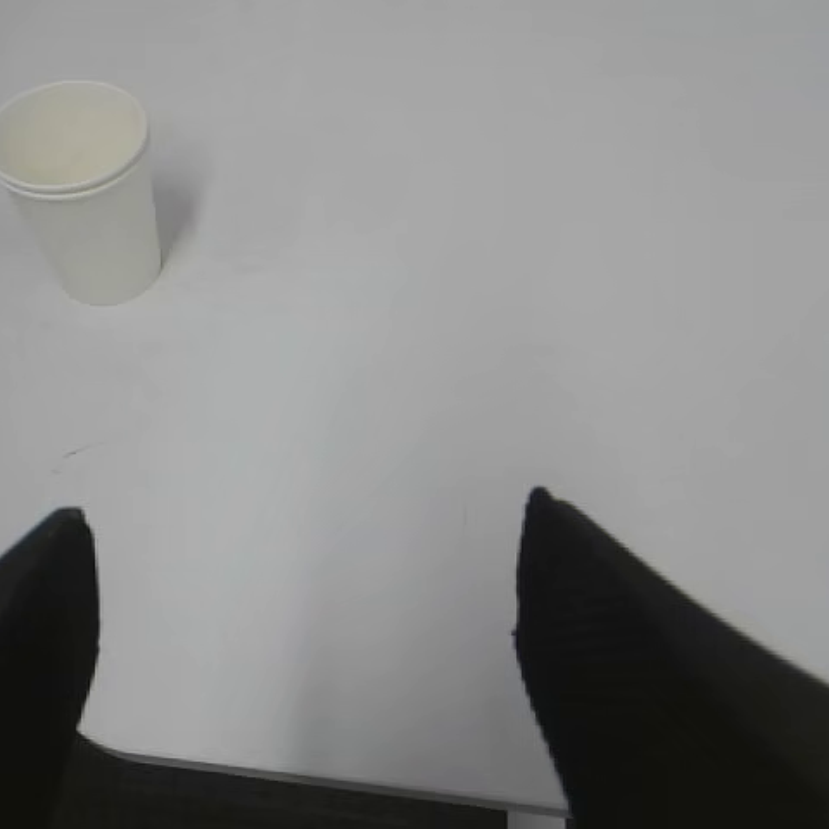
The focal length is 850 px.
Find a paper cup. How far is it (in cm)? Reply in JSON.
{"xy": [63, 145], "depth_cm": 41.5}
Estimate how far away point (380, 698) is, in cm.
31.8
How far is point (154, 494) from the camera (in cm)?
37.0
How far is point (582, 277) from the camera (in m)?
0.435
